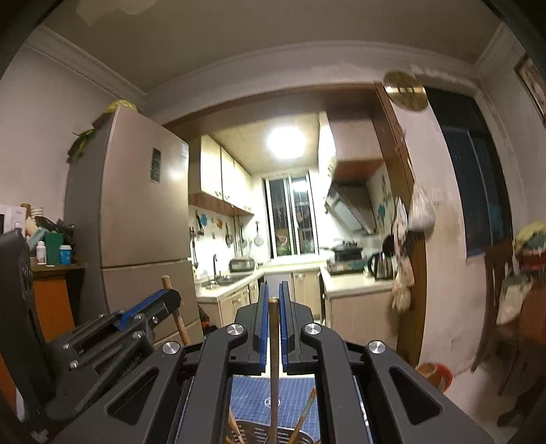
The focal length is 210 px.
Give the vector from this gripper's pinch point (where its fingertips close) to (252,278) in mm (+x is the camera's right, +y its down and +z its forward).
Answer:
(-231, 505, 2331)

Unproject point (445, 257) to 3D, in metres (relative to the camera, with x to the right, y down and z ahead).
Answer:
(1.038, 0.144, 0.935)

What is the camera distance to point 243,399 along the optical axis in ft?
1.453

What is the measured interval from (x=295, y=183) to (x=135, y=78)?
2863 millimetres

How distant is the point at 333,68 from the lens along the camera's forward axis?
1121 mm

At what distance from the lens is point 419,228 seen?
0.938 m

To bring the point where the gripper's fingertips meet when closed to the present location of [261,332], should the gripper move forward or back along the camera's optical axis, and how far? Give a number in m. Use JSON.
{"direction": "back", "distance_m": 0.046}

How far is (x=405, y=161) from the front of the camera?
101.0cm

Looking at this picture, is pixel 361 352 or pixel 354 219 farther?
pixel 354 219

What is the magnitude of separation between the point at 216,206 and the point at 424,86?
254.0 centimetres

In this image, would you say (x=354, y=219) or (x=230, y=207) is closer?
(x=354, y=219)

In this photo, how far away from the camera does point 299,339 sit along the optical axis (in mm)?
78

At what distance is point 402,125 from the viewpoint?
1016 mm

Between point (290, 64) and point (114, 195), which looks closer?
point (114, 195)

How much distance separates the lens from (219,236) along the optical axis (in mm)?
2905

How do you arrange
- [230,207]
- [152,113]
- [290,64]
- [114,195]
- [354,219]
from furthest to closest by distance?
[230,207] → [354,219] → [152,113] → [290,64] → [114,195]

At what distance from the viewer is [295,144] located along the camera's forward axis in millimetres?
2503

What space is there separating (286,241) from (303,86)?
101.96 inches

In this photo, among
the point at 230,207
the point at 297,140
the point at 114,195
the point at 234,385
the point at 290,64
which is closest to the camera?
the point at 234,385

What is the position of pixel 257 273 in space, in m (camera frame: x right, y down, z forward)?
(-0.201, 0.539, 2.799)

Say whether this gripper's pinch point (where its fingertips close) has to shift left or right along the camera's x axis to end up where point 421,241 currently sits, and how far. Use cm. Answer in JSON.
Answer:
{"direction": "right", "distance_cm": 85.7}

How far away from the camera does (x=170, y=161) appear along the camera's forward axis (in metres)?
0.989

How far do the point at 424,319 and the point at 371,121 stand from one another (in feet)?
4.729

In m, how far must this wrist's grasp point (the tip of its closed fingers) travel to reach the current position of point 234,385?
0.592

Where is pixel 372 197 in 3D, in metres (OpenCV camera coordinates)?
(0.980, -0.349, 1.876)

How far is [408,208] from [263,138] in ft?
5.928

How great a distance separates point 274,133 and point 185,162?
137.4 cm
